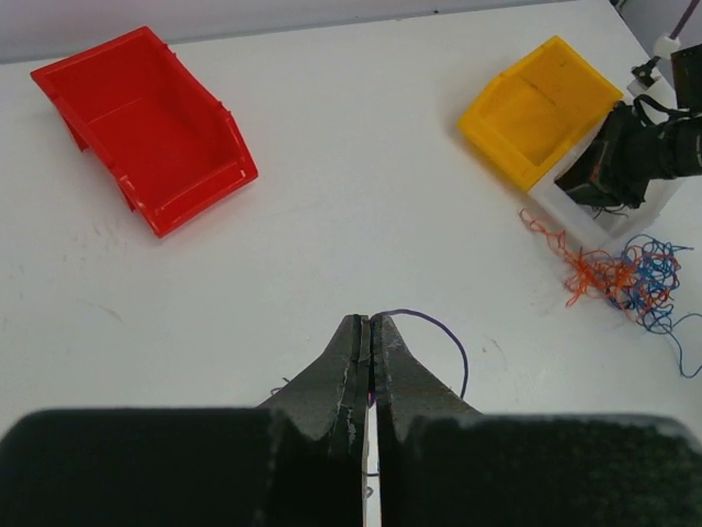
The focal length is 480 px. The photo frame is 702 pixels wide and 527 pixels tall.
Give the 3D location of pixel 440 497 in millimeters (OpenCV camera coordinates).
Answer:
(6, 15, 30)

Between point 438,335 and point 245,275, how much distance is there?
8.11 inches

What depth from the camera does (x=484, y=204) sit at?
564mm

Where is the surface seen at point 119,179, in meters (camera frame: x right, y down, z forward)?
(-0.200, -0.072, 0.423)

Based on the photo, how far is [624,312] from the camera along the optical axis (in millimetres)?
537

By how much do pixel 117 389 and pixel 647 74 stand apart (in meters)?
0.615

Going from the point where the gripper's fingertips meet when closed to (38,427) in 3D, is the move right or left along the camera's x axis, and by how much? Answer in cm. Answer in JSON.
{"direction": "left", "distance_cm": 3.0}

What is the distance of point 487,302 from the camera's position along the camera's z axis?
51.4 centimetres

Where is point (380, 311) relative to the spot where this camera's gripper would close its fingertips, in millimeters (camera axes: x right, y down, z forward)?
(23, 29, 342)

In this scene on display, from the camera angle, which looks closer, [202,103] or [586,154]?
[202,103]

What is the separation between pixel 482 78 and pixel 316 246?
1.153 ft

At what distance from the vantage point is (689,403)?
0.504 meters

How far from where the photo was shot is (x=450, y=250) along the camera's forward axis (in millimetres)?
532

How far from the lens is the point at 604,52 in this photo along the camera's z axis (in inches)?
28.33

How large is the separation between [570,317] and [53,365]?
20.38 inches

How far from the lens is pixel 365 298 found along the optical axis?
494mm

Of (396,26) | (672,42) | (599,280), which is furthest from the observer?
(396,26)

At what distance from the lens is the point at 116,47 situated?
472 mm

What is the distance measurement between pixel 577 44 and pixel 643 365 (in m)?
0.496

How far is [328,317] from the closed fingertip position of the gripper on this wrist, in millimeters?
334

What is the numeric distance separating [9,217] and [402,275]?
1.276 feet

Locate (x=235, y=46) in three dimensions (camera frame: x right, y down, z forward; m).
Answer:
(-0.143, -0.270, 0.602)

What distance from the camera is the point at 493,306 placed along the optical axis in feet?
1.683

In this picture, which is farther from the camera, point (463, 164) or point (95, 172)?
point (463, 164)

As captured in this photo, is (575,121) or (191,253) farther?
(575,121)

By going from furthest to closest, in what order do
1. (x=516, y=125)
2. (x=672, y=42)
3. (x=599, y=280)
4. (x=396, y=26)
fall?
(x=396, y=26)
(x=516, y=125)
(x=599, y=280)
(x=672, y=42)

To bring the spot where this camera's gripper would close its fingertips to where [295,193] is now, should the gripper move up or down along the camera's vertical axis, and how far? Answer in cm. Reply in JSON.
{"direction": "up", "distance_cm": 9.6}
